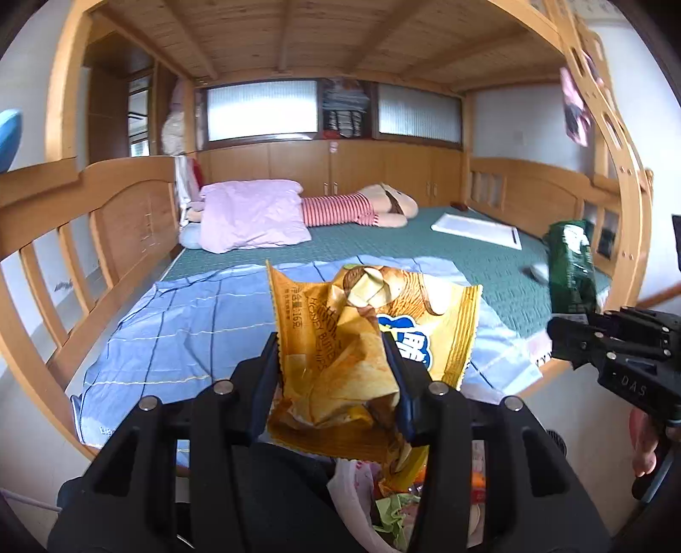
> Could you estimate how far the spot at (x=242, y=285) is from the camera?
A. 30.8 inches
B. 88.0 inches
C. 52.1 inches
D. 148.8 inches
A.
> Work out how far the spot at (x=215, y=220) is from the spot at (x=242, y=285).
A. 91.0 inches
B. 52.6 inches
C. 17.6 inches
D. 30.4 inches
C.
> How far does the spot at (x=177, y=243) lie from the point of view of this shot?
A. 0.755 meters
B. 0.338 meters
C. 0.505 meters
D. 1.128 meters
D.
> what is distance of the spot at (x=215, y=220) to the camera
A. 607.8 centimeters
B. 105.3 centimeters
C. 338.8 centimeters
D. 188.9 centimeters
B.
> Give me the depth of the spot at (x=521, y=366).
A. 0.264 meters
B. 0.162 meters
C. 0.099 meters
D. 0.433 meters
D.
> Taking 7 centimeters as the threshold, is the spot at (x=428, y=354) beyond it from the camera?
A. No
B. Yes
B.
